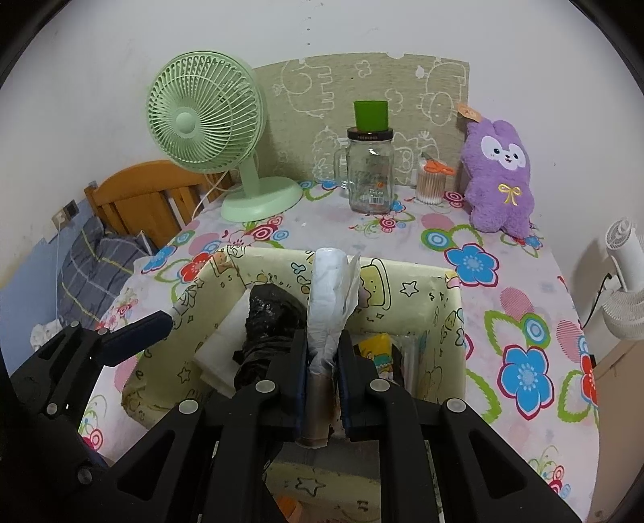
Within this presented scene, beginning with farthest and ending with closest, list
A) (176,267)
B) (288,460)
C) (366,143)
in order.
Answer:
(176,267)
(366,143)
(288,460)

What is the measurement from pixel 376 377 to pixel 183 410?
70mm

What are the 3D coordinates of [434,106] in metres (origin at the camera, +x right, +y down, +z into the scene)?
(0.216, -0.321, 0.351)

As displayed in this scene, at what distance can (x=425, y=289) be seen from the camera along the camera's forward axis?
0.559 feet

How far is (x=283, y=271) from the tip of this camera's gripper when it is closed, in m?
0.086

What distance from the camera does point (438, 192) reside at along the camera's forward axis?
401 mm

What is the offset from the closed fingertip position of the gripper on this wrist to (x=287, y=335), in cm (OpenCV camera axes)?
(-2.5, 0.7, 4.6)

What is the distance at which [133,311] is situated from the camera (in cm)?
30.3

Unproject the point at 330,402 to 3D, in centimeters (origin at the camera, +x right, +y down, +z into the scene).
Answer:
(0.5, 5.7, 10.1)

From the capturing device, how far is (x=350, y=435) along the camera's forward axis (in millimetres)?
67

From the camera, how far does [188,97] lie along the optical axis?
244 millimetres

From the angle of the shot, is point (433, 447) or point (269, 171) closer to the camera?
point (433, 447)

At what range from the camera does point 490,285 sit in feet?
0.860

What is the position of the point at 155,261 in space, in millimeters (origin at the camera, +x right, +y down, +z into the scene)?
(-309, -27, 391)

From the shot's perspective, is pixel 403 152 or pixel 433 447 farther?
pixel 403 152

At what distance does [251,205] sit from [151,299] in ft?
0.813

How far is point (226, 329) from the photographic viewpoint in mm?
188

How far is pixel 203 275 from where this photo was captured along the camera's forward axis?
7.38 inches

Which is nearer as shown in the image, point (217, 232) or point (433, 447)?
point (433, 447)

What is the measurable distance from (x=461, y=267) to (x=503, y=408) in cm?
19.2

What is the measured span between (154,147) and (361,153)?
651 millimetres

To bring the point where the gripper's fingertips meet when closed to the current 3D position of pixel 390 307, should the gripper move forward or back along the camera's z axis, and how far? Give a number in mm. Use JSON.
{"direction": "forward", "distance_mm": 61}

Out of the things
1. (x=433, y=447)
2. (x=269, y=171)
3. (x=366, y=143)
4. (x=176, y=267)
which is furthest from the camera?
(x=269, y=171)

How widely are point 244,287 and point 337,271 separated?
14.0 cm

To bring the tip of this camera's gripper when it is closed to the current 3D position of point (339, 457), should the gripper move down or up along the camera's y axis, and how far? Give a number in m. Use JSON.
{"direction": "down", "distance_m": 0.105}

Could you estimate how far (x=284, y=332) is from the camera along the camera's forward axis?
0.174 m

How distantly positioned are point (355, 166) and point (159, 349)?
1.163 ft
